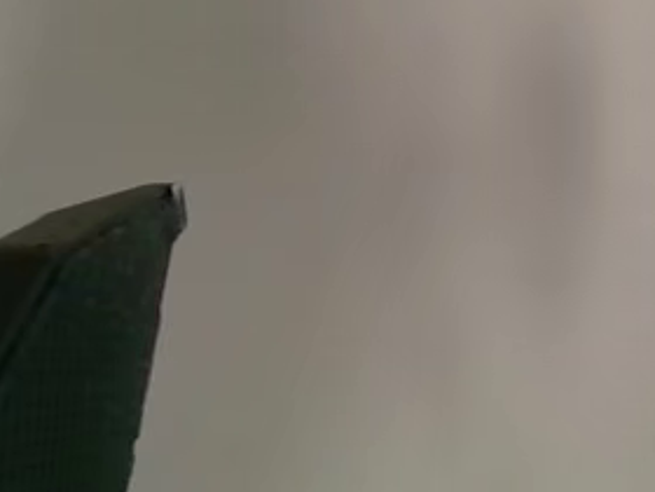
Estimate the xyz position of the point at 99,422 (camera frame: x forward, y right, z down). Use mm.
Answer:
(83, -19, 15)

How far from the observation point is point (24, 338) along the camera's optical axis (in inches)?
2.79

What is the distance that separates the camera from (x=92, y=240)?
0.083 m

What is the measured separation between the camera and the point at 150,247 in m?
0.096

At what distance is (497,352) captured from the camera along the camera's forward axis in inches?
5.97

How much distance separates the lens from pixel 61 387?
0.249 ft

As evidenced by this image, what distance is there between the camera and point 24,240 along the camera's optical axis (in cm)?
8.1

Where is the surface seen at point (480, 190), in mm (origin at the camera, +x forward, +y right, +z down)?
(162, 27, -10)

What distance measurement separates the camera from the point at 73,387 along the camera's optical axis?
0.078 m

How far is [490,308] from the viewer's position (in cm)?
15.5

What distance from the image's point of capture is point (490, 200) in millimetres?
162

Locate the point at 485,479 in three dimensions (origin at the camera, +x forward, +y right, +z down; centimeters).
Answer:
(14.5, 2.5, 3.6)
